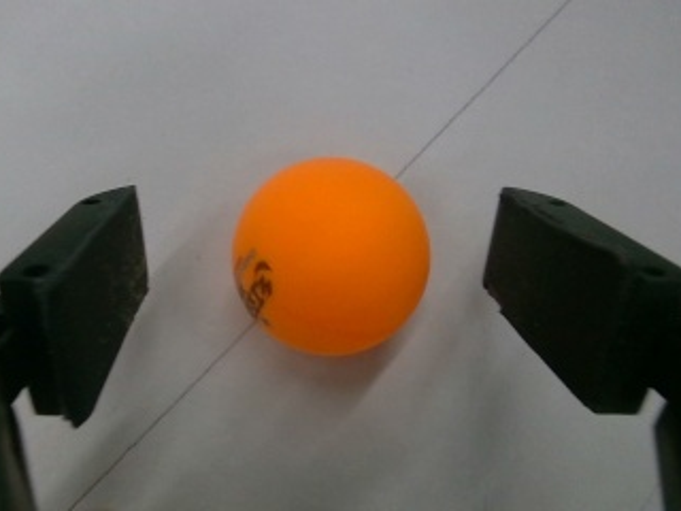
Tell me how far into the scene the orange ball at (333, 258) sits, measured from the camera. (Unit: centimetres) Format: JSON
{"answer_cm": 7.6}
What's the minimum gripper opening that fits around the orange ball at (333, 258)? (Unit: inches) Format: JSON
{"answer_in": 1.4}
